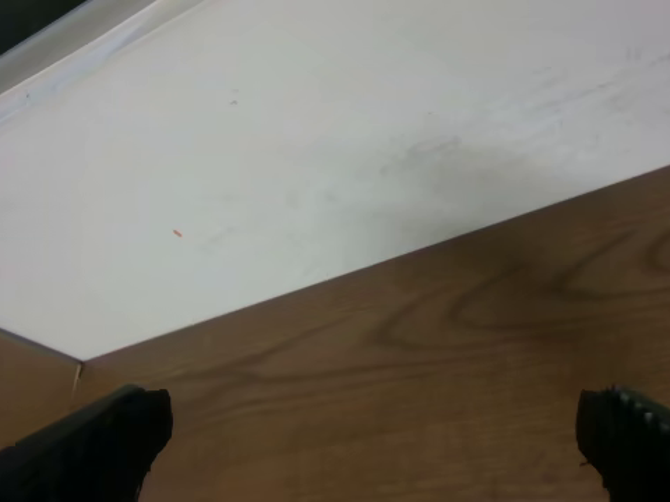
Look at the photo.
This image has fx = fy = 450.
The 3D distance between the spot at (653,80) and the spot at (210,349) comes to 23.7 inches.
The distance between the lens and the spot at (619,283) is 16.6 inches.
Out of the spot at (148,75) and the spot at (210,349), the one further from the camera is the spot at (210,349).
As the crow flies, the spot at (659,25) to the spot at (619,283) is 9.1 inches.
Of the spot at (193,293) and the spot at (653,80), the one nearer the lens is the spot at (653,80).
